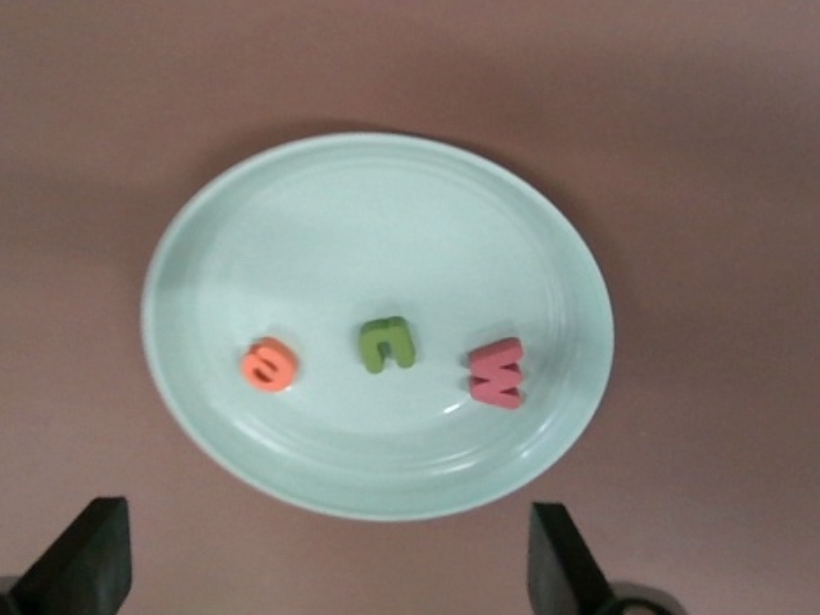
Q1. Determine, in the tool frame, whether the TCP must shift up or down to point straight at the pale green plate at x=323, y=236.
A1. up

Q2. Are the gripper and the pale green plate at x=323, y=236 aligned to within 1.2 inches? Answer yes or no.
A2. no

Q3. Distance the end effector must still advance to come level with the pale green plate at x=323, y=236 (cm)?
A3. 13.1 centimeters

